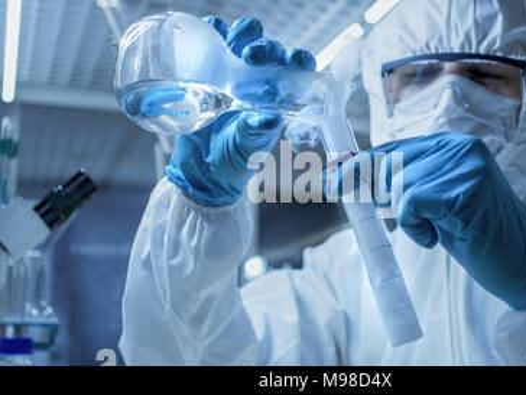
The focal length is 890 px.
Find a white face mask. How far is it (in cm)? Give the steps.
Location: (457, 113)
Endpoints: (393, 109), (516, 116)
Span in pixels = √((516 − 393)² + (116 − 109)²) = 123 px
Actual span ≈ 12.5 cm
Depth = focal length × actual span ÷ span in pixels = 890 × 12.5 ÷ 123 = 90.4 cm
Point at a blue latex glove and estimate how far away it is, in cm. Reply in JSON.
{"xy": [471, 216], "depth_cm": 74.2}
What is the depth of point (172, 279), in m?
0.802
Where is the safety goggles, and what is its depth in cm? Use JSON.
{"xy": [451, 64], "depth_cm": 92.1}
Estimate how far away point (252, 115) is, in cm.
74.1
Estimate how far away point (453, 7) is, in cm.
95.8
